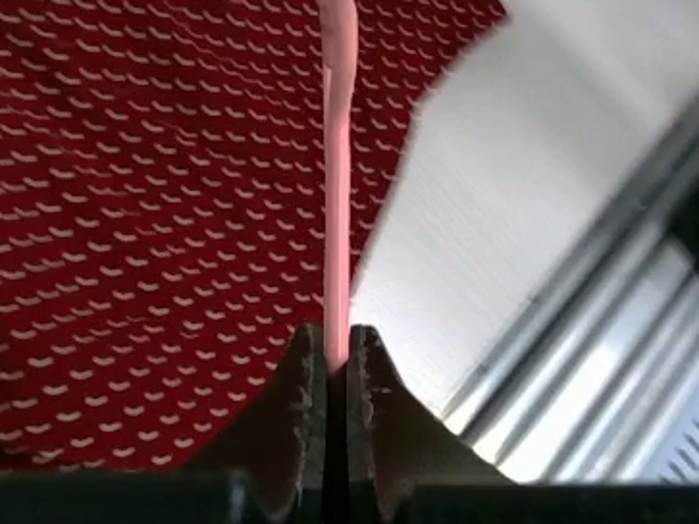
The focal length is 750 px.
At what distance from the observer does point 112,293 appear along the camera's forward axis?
1.085 ft

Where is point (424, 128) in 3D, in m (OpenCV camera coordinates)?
(0.045, -0.079, 0.442)

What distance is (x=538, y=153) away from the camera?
46.6 cm

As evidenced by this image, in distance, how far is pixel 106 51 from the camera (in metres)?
0.35

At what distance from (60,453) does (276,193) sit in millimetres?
157

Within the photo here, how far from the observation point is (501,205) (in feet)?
1.47

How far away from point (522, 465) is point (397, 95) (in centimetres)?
21.9

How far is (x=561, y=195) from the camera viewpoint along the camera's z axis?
466mm

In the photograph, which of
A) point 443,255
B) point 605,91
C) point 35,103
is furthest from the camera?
point 605,91

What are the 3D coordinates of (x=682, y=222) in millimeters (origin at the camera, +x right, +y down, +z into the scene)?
(219, -26, 489)

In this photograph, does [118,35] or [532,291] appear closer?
[118,35]

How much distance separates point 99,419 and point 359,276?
0.15 m

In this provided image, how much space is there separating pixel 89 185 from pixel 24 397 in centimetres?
9.6

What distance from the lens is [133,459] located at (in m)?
0.32

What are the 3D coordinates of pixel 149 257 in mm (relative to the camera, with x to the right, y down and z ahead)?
(-91, -3, 342)

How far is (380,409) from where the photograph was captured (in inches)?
3.84

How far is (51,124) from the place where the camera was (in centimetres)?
33.5

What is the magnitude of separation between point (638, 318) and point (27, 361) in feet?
1.15

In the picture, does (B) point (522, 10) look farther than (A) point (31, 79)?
Yes

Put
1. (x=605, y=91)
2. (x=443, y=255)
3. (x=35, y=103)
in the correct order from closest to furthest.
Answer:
1. (x=35, y=103)
2. (x=443, y=255)
3. (x=605, y=91)

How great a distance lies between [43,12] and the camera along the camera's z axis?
345 millimetres

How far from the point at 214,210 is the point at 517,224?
0.19 metres

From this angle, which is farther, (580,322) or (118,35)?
(580,322)
